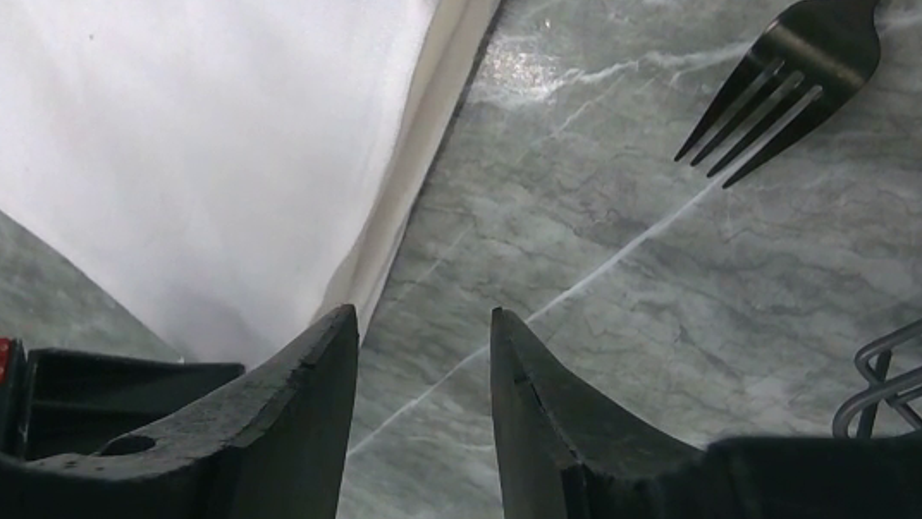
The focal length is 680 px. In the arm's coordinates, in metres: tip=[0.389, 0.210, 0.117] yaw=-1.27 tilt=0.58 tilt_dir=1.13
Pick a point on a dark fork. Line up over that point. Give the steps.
Dark fork: pixel (793, 66)
Going straight down, the gripper lands at: (561, 168)
Offset right in the image ≈ 0.063 m
Offset up in the image ≈ 0.045 m
Image right, in the arm's axes = (cos(yaw), sin(yaw)) = (cos(-1.27), sin(-1.27)) = (0.296, -0.955)
Image up, in the arm's axes = (-sin(yaw), cos(yaw)) = (0.955, 0.296)
Move = offset right × image right + offset up × image up = 0.063 × (0.296, -0.955) + 0.045 × (0.955, 0.296) = (0.062, -0.047) m
New position = tip + move = (0.389, 0.210) + (0.062, -0.047) = (0.451, 0.163) m
Length of the move = √(0.062² + (-0.047)²) = 0.078 m
Already lined up (within 0.02 m)? 0.078 ≥ 0.02, so no
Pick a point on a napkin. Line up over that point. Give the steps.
Napkin: pixel (191, 74)
Going straight down, the gripper lands at: (561, 168)
Offset right in the image ≈ -0.158 m
Offset up in the image ≈ 0.015 m
Image right, in the arm's axes = (cos(yaw), sin(yaw)) = (cos(-1.27), sin(-1.27)) = (0.296, -0.955)
Image up, in the arm's axes = (-sin(yaw), cos(yaw)) = (0.955, 0.296)
Move = offset right × image right + offset up × image up = -0.158 × (0.296, -0.955) + 0.015 × (0.955, 0.296) = (-0.032, 0.155) m
New position = tip + move = (0.389, 0.210) + (-0.032, 0.155) = (0.357, 0.365) m
Length of the move = √((-0.032)² + 0.155²) = 0.158 m
Already lined up (within 0.02 m)? 0.158 ≥ 0.02, so no
